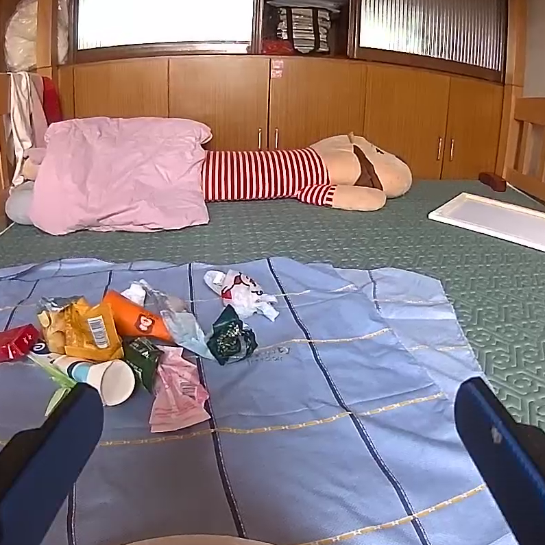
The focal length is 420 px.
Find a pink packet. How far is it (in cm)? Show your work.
Pixel: (177, 389)
Opposite edges: (154, 389), (206, 389)
Size in the image = 206 - 154 = 52 px
True size ≈ 6.1 cm
Depth = focal length · true size / size in the image = 420 · 6.1 / 52 = 49.3 cm
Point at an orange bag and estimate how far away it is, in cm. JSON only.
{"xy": [136, 321], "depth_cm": 54.3}
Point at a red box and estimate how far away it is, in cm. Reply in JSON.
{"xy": [14, 343], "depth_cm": 50.3}
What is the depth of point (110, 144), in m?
1.128
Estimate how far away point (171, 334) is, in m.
0.540
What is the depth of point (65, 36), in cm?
133.4
